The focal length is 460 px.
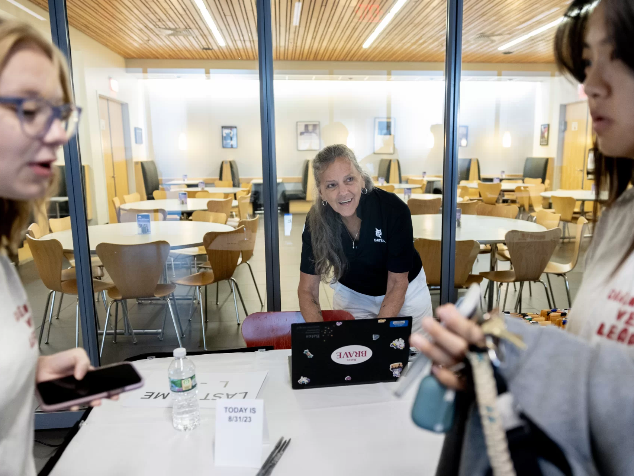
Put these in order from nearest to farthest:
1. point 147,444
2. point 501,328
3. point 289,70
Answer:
point 501,328, point 147,444, point 289,70

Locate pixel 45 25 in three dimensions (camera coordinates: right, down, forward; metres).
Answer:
(-1.59, -1.24, 2.70)

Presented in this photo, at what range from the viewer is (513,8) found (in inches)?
157

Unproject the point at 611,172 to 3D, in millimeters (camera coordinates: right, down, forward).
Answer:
(682, -153, 1042)

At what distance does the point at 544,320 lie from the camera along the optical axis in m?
1.99

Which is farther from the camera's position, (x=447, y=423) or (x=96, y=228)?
(x=96, y=228)

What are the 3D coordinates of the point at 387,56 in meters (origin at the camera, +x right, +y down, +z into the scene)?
(0.58, -1.49, 3.72)

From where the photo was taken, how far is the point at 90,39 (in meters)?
3.35

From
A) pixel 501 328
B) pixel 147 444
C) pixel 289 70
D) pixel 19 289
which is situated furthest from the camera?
pixel 289 70

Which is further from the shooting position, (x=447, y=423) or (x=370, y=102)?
(x=370, y=102)

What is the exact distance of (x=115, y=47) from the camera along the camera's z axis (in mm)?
3490

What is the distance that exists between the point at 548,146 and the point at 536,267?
1240mm

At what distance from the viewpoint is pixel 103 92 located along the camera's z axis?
3.45 m

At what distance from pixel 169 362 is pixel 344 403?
77cm

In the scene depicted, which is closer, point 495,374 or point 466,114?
point 495,374

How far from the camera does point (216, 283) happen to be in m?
3.72

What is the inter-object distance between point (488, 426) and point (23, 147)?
2.76ft

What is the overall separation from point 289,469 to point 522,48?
4120mm

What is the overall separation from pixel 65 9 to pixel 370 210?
223 centimetres

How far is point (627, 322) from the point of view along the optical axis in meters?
0.76

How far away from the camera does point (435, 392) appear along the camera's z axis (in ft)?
2.29

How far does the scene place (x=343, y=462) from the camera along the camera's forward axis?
1189 millimetres

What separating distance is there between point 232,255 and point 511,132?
8.76 ft
